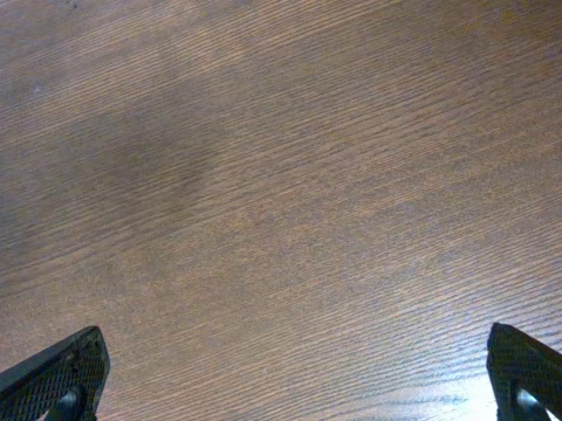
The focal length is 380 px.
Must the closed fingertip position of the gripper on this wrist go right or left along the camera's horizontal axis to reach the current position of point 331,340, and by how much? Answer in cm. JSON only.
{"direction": "right", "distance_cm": 3.2}

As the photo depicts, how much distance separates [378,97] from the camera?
27.2cm

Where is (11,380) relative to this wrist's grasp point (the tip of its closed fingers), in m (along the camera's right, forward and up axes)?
(-0.051, -0.025, 0.003)

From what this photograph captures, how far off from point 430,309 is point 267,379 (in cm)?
11.6

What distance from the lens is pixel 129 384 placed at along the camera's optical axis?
0.25 m

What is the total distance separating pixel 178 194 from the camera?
10.63 inches

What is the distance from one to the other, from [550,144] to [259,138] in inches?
8.05

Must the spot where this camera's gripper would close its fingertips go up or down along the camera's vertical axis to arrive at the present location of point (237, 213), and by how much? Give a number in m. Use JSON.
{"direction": "up", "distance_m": 0.032}

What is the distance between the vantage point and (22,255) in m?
0.27

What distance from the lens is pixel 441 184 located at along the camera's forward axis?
0.26 m

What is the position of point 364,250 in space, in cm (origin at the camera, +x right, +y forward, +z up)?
(5.7, 25.6, -2.7)

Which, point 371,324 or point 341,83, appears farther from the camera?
point 341,83

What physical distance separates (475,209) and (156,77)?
0.816 ft

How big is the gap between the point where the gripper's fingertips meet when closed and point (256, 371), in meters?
0.17

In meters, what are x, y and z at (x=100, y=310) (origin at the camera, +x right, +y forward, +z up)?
(-0.123, 0.261, -0.068)

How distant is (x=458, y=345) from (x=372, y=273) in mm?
71

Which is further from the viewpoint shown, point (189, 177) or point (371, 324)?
point (189, 177)

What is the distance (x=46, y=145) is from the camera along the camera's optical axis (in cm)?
28.2

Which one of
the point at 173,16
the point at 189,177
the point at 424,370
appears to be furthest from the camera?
the point at 173,16

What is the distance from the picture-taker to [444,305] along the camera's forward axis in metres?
0.25

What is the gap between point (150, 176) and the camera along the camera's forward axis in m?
0.27

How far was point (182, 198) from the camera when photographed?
0.884 ft

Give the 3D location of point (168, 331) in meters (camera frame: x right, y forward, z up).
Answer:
(-0.076, 0.256, -0.081)

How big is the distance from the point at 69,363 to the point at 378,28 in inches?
11.27

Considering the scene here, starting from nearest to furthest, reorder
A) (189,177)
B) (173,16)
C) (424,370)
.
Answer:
(424,370), (189,177), (173,16)

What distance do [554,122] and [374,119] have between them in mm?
126

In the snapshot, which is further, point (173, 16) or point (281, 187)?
point (173, 16)
